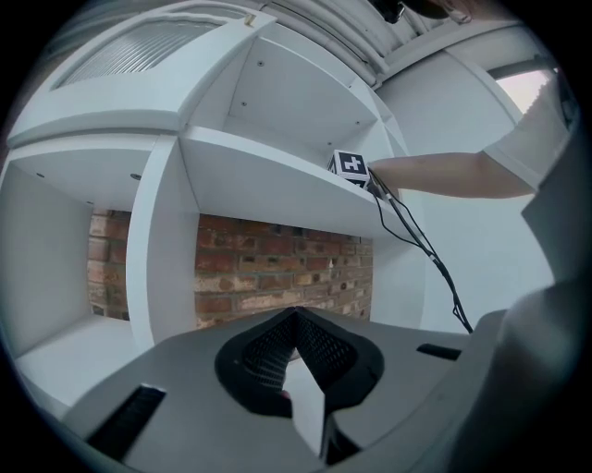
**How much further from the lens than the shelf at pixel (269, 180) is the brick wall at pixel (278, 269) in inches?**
11.9 in

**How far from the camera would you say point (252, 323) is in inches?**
3.2 in

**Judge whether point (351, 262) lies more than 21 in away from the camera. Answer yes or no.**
Yes

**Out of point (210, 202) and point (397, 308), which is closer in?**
Point (210, 202)

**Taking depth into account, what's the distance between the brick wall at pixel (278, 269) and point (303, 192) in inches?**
12.9 in

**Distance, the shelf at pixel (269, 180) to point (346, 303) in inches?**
26.9 in

